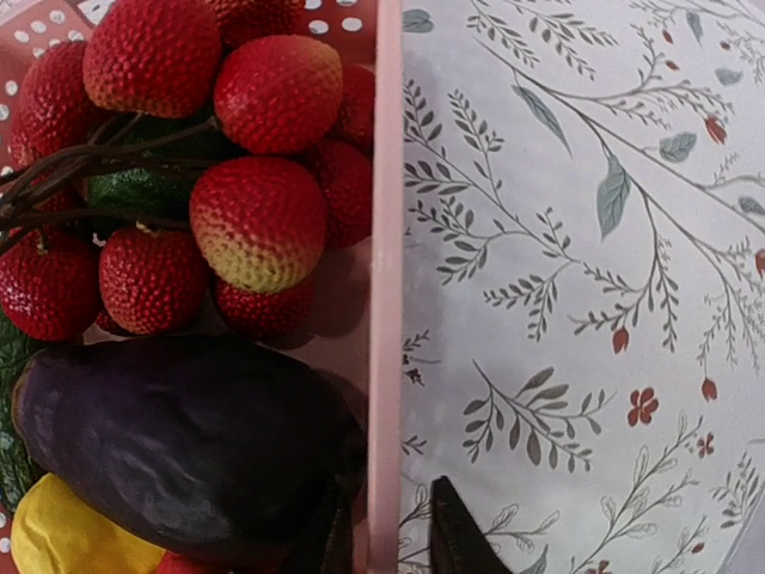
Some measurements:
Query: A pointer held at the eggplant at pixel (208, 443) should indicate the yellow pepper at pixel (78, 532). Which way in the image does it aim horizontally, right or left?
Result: left
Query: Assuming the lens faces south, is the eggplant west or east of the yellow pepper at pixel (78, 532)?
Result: west
